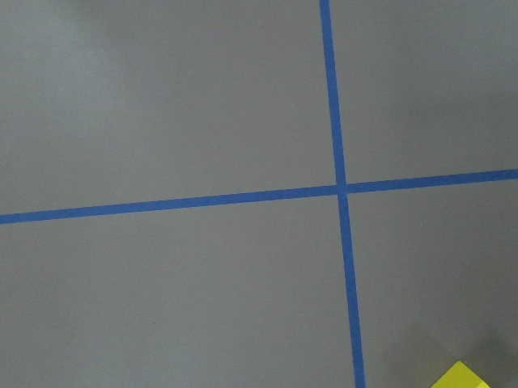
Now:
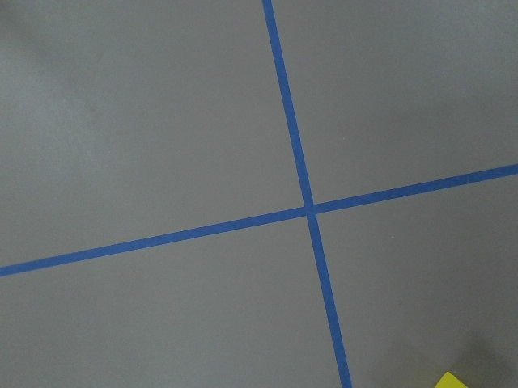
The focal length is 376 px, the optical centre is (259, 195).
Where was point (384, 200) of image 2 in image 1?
[418, 187]
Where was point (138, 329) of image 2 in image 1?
[158, 288]
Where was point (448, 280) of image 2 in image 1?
[471, 272]
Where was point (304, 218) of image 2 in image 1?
[335, 197]
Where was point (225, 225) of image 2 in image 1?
[254, 195]
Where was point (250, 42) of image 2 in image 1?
[299, 11]
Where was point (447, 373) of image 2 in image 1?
[459, 362]
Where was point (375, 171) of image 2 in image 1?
[412, 157]
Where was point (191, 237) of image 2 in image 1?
[219, 203]
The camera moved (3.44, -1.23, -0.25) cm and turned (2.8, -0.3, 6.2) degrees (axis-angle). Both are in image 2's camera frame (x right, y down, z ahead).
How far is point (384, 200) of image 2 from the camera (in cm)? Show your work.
Same point in image 1: (418, 187)
Lens distortion: small
With the camera's turn undone = (418, 187) rotated by (-2.8, 0.3, -6.2) degrees = (419, 188)
Disparity in x = 419 − 384 = 35 px
Pixels from centre = 419 − 259 = 160 px
Depth = (focal length × move right − pixels from centre × move ahead) ÷ disparity = (376 × 3.44 − 160 × (-0.25)) ÷ 35 = (1293.44 − (-40)) ÷ 35 = 1333.44 ÷ 35 = 38.1 cm
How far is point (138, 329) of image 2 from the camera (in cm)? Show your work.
Same point in image 1: (158, 288)
Lens distortion: small
With the camera's turn undone = (158, 288) rotated by (-2.8, 0.3, -6.2) degrees = (170, 318)
Disparity in x = 170 − 138 = 32 px
Pixels from centre = 170 − 259 = -89 px
Depth = (focal length × move right − pixels from centre × move ahead) ÷ disparity = (376 × 3.44 − (-89) × (-0.25)) ÷ 32 = (1293.44 − 22.25) ÷ 32 = 1271.19 ÷ 32 = 39.7 cm
